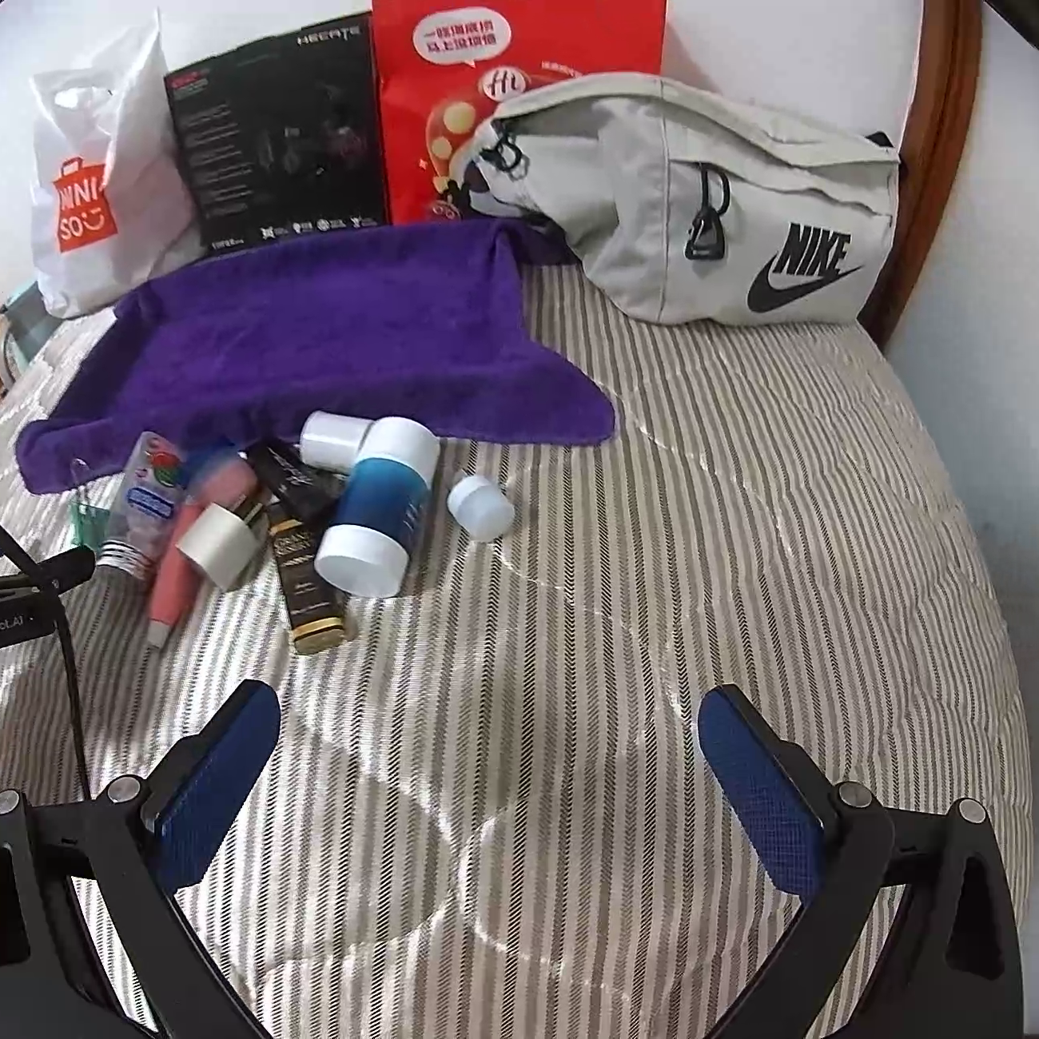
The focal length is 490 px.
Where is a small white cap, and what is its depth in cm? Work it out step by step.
Location: (478, 503)
Opposite edges: (458, 482), (503, 533)
Span in pixels = sqrt((503 - 458)^2 + (533 - 482)^2) = 68 px
Actual span ≈ 3.0 cm
Depth = focal length * actual span / span in pixels = 490 * 3.0 / 68 = 21.6 cm
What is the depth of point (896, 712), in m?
0.169
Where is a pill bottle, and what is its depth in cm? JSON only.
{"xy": [367, 546], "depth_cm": 18.3}
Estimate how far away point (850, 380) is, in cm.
29.8
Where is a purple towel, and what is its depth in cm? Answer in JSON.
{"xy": [376, 322], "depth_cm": 30.7}
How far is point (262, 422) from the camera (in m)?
0.236
